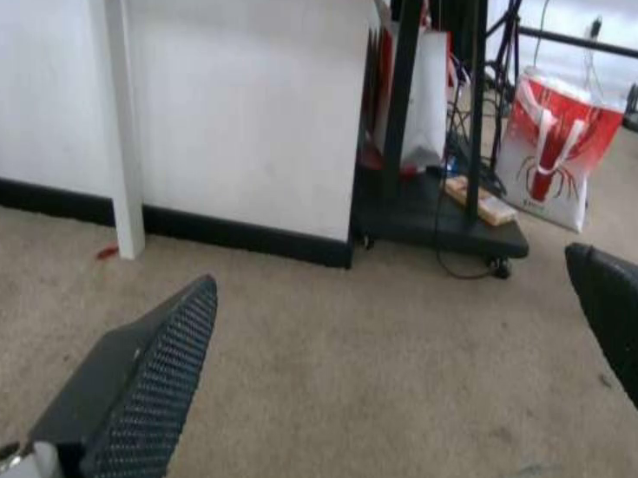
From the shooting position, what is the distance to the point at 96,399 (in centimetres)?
8.0

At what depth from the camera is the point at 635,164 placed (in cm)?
190.2

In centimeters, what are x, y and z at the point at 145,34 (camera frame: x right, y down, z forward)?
(-31.3, -27.9, 79.7)

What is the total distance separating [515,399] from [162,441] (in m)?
0.717

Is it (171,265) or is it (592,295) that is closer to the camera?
(592,295)

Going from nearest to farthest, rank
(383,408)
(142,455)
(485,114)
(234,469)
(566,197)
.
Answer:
(142,455)
(234,469)
(383,408)
(566,197)
(485,114)

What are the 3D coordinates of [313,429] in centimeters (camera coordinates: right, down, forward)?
(-0.6, 20.5, 60.9)

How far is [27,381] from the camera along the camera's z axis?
63.0 cm

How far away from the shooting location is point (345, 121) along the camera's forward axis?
2.675ft

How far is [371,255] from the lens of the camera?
0.972 meters

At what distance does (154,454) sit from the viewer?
0.297ft

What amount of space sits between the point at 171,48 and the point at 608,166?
6.071 feet

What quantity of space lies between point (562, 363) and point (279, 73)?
0.674 meters

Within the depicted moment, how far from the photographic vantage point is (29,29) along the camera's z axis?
2.692 feet

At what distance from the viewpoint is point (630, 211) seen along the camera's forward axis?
1423 mm

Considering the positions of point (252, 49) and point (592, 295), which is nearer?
point (592, 295)

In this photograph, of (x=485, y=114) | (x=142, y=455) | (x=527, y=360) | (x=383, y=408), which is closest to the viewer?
(x=142, y=455)

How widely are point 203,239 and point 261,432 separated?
41.7 cm

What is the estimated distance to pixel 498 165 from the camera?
1.290 metres

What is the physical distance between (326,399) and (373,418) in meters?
0.074

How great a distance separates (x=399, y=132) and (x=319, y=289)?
1.040ft

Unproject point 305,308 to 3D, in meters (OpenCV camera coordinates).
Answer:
(-0.022, 0.099, 0.809)

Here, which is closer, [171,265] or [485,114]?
[171,265]
